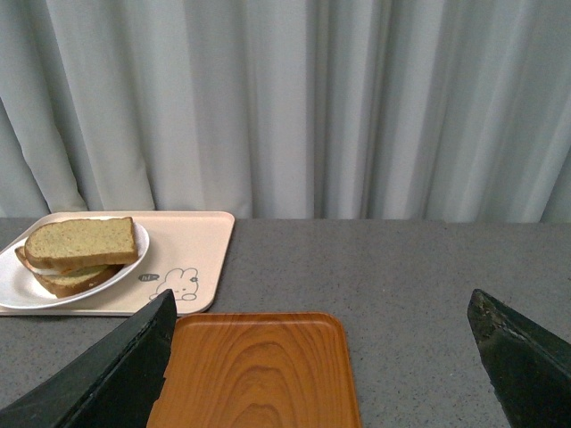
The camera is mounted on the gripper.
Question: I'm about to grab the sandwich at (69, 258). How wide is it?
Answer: about 15.4 centimetres

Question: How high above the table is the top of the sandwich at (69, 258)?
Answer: about 7.8 centimetres

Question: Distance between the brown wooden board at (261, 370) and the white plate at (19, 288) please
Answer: about 39.9 centimetres

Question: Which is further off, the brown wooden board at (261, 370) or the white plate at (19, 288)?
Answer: the white plate

